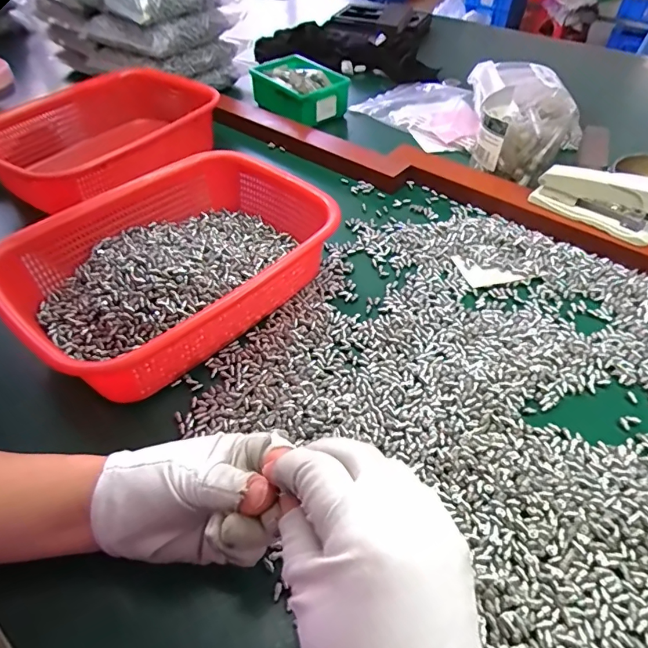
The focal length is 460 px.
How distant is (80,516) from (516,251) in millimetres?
454

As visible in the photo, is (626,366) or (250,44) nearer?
(626,366)

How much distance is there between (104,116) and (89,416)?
462 millimetres

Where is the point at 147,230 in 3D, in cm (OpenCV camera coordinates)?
(-18.0, -9.5, 46.4)

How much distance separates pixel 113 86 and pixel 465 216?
52.2 centimetres

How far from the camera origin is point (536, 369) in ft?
1.267

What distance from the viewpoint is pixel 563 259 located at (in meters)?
0.481

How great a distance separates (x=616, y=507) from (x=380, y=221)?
1.193ft

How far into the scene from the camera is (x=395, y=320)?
42.9 centimetres

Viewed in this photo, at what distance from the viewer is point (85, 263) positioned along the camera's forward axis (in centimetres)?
43.7

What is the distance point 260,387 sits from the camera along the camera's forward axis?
0.371m

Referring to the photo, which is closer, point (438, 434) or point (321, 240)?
point (438, 434)

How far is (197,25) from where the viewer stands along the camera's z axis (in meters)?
0.735

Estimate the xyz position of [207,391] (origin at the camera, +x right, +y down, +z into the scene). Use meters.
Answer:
(-0.096, 0.056, 0.372)

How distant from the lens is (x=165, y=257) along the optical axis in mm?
412

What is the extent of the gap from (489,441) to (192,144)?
0.516 m

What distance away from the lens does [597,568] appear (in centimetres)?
28.6

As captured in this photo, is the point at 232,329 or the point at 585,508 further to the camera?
the point at 232,329

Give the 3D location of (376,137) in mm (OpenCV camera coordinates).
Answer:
(82, -295, 735)

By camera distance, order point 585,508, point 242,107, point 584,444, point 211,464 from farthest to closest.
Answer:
point 242,107
point 584,444
point 585,508
point 211,464

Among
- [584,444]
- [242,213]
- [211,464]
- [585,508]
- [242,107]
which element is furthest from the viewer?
[242,107]

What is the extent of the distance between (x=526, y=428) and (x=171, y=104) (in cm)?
68.9

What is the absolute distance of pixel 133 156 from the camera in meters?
0.522
